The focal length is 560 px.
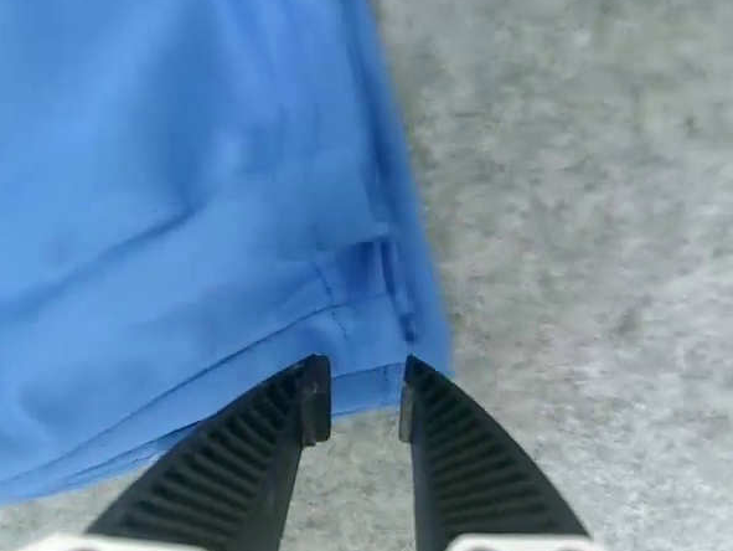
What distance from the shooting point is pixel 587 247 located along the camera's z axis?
0.475 ft

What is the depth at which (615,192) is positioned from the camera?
140 millimetres

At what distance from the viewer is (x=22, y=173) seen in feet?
0.424

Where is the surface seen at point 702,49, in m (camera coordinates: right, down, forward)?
(0.078, -0.052, 0.130)

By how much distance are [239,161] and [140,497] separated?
75mm

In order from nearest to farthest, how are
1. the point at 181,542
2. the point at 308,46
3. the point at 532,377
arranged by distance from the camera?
the point at 181,542, the point at 308,46, the point at 532,377

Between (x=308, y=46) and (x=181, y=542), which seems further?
(x=308, y=46)

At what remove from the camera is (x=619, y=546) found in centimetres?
17.8

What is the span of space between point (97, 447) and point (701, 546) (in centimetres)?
18.8

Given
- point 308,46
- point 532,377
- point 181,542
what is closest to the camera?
point 181,542

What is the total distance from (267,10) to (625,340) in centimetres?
12.3

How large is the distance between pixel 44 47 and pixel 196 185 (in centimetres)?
4.2

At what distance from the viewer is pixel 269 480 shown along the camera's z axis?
0.094 m

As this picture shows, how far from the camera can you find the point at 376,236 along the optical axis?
5.35 inches

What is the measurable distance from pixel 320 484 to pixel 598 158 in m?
0.120

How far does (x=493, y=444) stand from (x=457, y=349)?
0.183ft

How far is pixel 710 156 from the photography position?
5.41 inches

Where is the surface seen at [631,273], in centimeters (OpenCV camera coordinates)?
(7.0, 0.0, 14.7)

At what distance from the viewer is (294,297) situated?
0.462 feet

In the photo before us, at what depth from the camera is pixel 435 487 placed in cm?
9.1

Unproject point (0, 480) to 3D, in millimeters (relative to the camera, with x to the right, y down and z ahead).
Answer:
(-107, 60, 163)

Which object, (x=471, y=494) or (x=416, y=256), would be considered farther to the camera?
(x=416, y=256)

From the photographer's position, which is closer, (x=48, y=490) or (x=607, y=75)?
(x=607, y=75)
